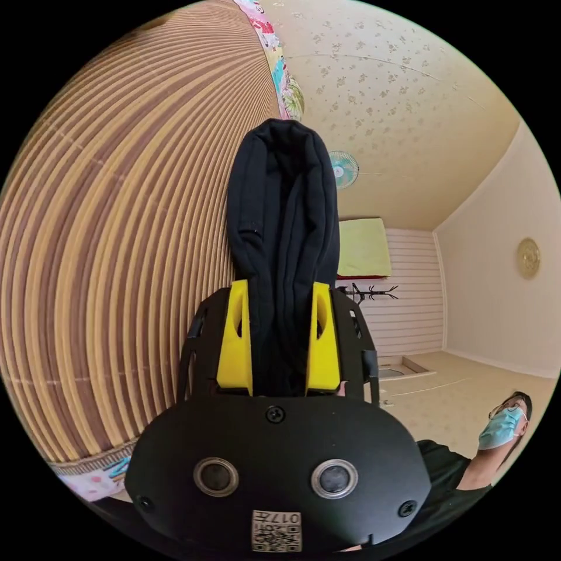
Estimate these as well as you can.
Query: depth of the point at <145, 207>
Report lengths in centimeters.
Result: 12.0
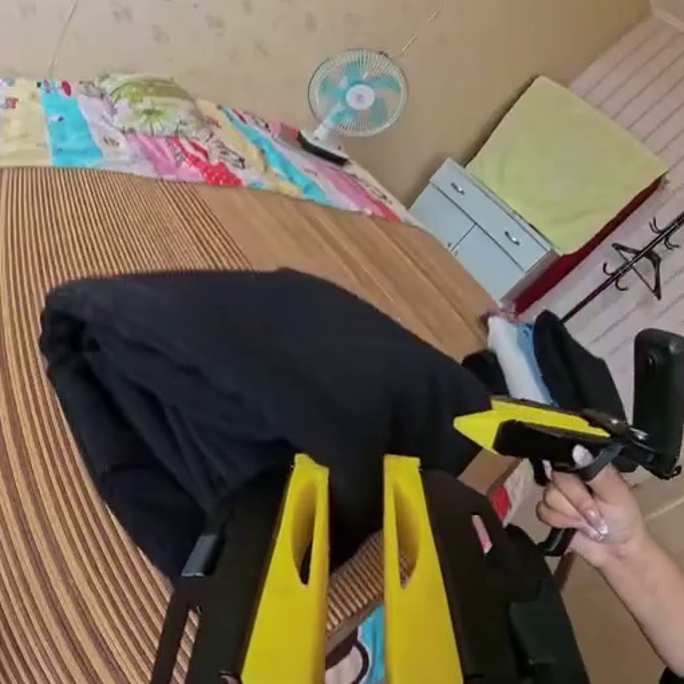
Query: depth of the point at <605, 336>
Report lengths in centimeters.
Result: 245.2
